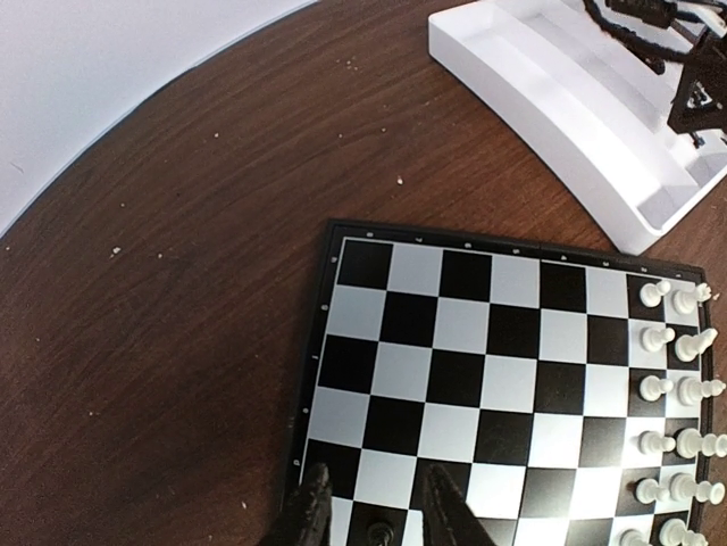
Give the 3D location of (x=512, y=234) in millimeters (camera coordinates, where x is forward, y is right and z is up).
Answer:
(254, 97, 34)

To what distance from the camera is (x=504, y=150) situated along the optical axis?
0.912 feet

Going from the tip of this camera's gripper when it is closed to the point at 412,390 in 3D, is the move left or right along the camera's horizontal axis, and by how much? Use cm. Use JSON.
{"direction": "right", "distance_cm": 2.1}

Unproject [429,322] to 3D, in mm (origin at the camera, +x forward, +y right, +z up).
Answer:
(224, 33, -22)

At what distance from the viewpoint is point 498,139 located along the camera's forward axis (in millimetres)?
282

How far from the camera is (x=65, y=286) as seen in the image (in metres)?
0.284

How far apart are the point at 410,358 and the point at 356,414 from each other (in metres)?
0.045

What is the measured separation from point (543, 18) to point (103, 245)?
0.512 metres

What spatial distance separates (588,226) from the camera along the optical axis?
250 millimetres

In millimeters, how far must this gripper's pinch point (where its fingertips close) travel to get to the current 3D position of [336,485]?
123

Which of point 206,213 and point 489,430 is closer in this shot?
point 489,430

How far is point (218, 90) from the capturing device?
1.114 ft

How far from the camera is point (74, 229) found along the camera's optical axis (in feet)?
1.001

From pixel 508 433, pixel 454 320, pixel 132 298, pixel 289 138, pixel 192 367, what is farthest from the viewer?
pixel 289 138

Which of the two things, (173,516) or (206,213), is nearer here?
(173,516)

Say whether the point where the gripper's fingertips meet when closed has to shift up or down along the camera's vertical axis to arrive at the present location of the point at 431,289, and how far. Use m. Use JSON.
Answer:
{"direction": "up", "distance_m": 0.050}

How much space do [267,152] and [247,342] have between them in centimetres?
15.8

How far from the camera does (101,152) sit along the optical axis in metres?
0.337

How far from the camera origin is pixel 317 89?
321 mm

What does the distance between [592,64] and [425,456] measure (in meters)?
0.387

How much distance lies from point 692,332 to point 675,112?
0.172 m

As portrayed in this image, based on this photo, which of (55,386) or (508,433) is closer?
(508,433)

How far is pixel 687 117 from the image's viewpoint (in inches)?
8.60

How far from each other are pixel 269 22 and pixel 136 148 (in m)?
0.219

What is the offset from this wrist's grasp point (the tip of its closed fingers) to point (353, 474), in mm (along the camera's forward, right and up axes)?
(106, -12, -55)

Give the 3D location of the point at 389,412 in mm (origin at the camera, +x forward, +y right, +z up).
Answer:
(209, 9, -72)

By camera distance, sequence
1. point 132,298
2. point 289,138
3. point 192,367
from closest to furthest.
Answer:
point 192,367, point 132,298, point 289,138
